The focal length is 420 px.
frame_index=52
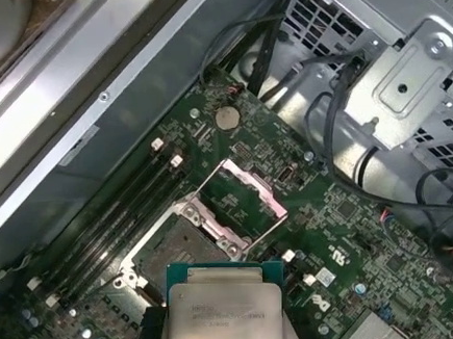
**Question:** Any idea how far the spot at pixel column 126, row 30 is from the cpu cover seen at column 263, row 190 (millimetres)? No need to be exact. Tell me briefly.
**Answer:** Just about 184 millimeters.

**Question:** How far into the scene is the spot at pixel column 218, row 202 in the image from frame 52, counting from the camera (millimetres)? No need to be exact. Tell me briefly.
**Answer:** 340 millimeters from the camera.

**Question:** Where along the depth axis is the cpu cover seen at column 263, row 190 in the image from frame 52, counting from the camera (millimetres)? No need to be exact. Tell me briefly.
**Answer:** It's 339 millimeters away.

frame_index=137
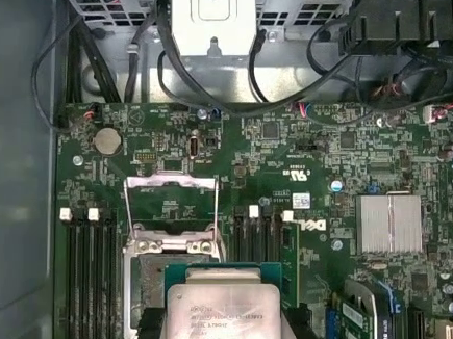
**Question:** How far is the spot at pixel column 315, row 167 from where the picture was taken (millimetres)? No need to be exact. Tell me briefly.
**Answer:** Looks like 315 millimeters.

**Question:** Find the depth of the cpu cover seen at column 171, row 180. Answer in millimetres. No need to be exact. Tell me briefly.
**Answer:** Maybe 310 millimeters.

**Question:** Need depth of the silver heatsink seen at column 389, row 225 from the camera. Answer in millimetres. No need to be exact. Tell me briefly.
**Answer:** Estimated at 306 millimeters.

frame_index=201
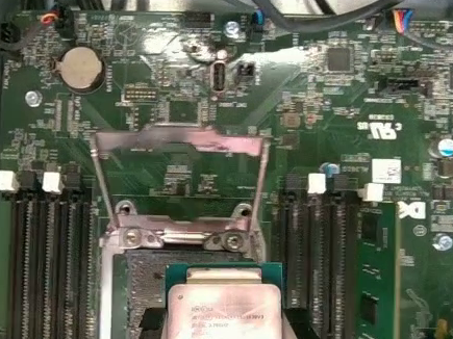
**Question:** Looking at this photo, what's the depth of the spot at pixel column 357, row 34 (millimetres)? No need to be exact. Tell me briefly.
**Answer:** Its depth is about 201 millimeters.

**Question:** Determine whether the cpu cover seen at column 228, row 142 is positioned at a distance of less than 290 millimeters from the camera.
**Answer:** Yes.

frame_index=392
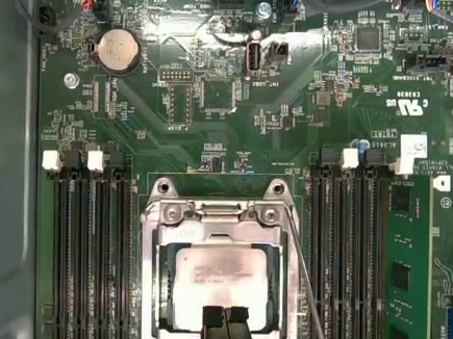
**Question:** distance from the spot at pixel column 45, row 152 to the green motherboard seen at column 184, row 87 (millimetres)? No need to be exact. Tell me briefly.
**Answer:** That's roughly 72 millimeters.

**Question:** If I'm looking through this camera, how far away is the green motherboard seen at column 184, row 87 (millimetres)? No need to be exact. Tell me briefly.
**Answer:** The camera is 201 millimeters from the green motherboard seen at column 184, row 87.

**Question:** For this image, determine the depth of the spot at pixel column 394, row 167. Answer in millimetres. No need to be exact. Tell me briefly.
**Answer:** 191 millimeters, roughly.

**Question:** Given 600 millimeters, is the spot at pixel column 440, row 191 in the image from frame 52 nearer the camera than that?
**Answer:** Yes.

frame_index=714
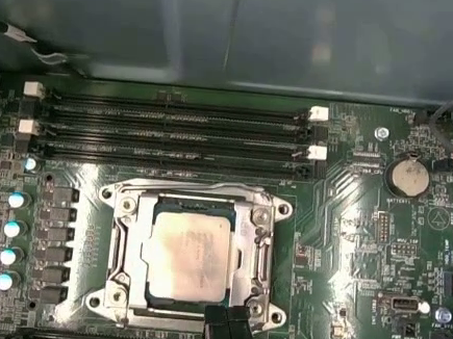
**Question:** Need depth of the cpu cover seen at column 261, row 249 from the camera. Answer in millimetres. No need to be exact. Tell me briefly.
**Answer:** It's about 213 millimeters away.

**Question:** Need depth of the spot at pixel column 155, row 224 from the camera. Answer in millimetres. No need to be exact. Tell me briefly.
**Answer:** Close to 208 millimeters.

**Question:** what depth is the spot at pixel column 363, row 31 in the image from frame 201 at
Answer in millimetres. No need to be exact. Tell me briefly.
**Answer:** 201 millimeters or so.

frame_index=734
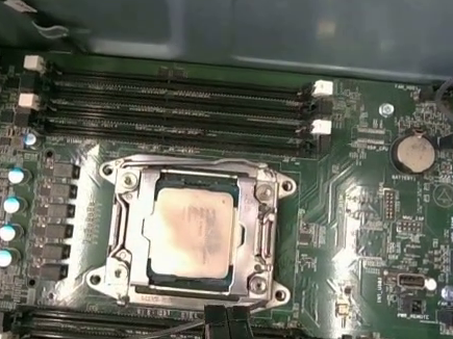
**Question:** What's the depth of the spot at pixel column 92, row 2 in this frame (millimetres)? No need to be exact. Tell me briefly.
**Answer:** Approximately 178 millimeters.

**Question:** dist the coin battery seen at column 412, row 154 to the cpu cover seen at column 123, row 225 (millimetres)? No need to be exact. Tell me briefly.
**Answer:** Roughly 154 millimeters.

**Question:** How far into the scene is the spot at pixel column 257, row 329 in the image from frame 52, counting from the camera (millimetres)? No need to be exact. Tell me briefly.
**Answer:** 155 millimeters.

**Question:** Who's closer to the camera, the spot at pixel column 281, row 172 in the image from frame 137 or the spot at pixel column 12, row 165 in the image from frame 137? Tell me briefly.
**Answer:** The spot at pixel column 12, row 165 in the image from frame 137 is closest.

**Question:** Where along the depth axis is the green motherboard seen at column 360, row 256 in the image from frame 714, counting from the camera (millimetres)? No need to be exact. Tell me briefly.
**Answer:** Roughly 223 millimeters.

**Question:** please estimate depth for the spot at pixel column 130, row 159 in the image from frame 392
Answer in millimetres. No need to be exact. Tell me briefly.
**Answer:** It's roughly 200 millimeters from the lens.

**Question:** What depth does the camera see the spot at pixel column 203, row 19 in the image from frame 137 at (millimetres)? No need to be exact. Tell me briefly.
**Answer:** It's roughly 234 millimeters from the lens.

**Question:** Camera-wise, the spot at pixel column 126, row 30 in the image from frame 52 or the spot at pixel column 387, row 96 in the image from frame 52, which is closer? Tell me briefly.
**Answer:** The spot at pixel column 126, row 30 in the image from frame 52 is closer.

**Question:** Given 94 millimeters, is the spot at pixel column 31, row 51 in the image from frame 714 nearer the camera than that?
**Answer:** No.

